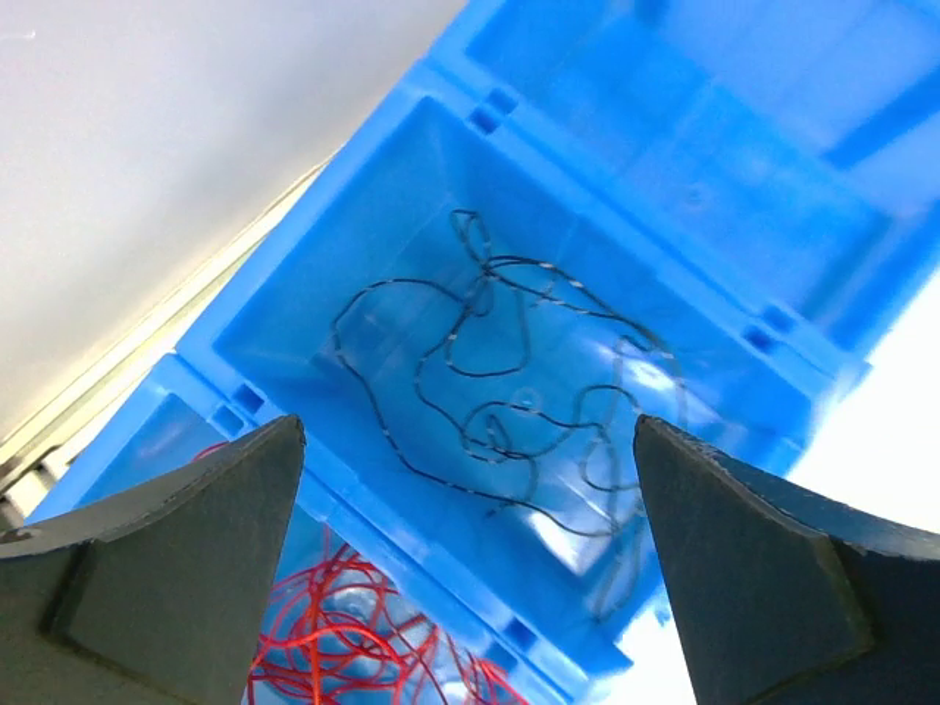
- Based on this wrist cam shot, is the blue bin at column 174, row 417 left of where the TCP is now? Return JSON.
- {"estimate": true}
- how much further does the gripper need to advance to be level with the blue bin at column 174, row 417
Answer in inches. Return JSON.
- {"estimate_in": 1.9}
